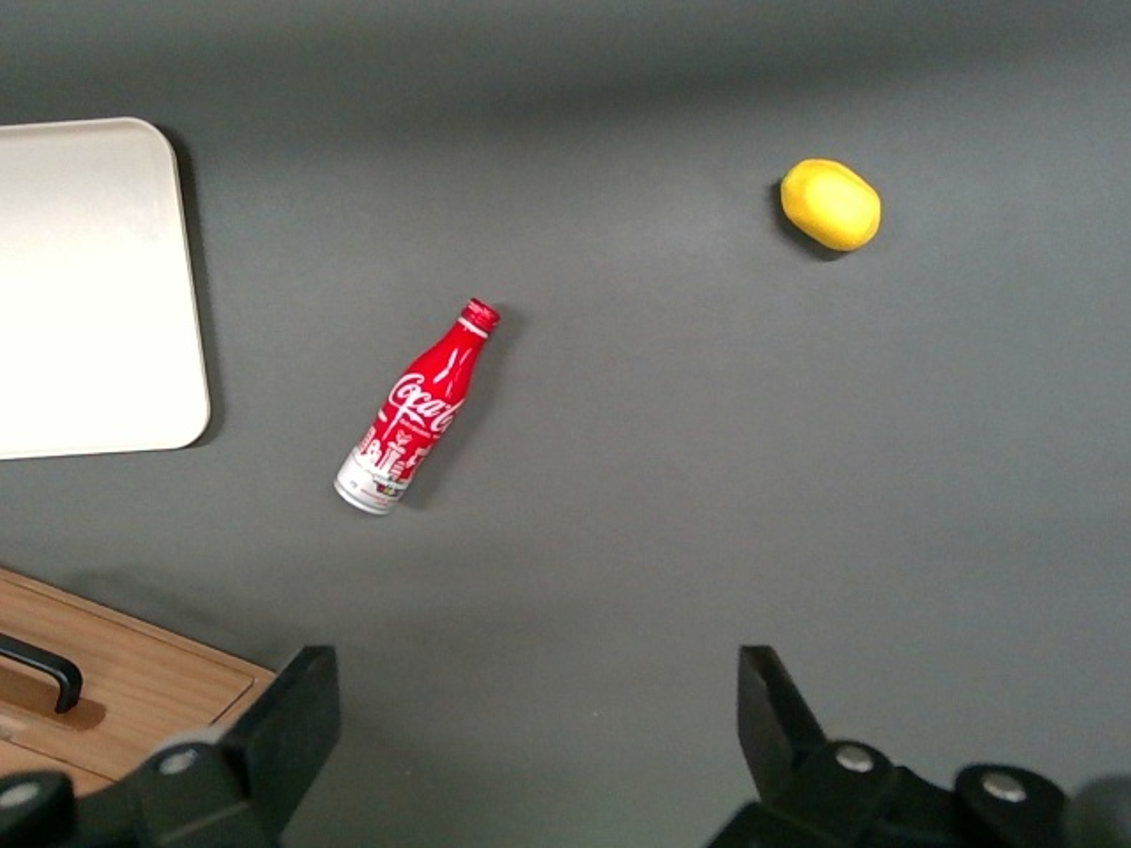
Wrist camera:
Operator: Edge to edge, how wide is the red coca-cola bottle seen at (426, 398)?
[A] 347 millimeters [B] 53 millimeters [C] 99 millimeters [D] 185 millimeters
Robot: B
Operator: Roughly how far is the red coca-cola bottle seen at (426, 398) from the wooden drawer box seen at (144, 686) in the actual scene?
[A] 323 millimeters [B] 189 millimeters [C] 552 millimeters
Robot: A
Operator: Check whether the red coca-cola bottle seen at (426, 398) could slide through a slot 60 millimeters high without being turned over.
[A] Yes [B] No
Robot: A
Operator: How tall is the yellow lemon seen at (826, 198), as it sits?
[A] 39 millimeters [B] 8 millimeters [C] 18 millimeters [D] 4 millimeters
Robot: A
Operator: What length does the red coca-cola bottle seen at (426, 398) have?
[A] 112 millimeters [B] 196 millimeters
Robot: B
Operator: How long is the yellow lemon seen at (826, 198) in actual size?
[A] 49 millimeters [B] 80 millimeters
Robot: B
